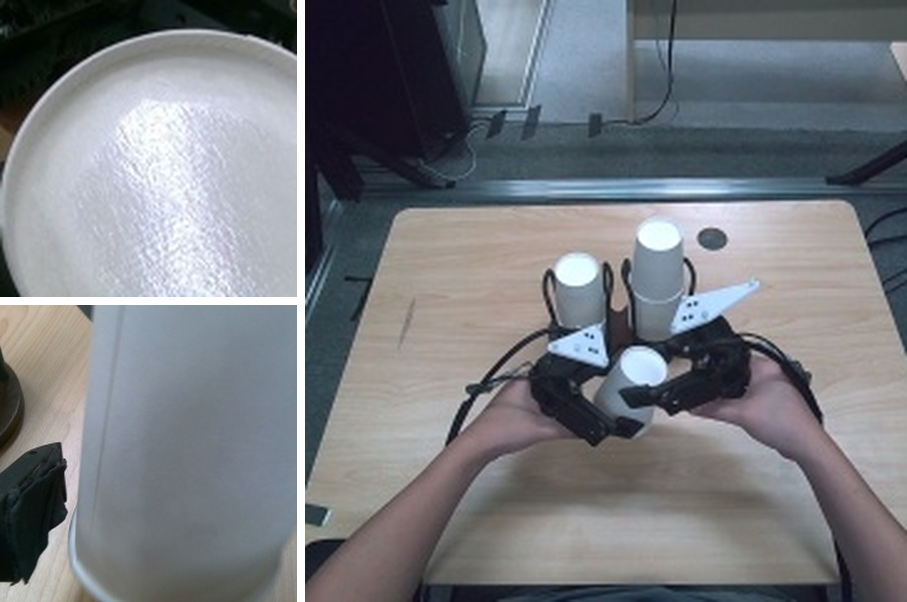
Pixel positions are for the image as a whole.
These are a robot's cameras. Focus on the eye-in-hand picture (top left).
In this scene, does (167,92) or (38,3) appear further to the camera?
(38,3)

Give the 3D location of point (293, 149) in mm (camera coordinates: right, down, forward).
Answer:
(22, 0, 82)

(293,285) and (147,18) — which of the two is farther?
(147,18)

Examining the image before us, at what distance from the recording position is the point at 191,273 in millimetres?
74

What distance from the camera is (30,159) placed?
0.267 feet

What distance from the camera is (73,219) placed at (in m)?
0.077

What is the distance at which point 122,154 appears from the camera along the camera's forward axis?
8.2 cm

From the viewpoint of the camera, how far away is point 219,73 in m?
0.088

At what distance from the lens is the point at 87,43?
141 millimetres

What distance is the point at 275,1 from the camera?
5.88 inches

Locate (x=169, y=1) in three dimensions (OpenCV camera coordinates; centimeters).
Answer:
(0.6, -3.9, 14.6)

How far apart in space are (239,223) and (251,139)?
0.045ft

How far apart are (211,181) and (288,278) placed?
17 mm

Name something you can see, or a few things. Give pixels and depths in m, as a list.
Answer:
- cup (201, 216): 0.077 m

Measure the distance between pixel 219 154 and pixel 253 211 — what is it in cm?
1.0

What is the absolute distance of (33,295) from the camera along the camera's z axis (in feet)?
0.235
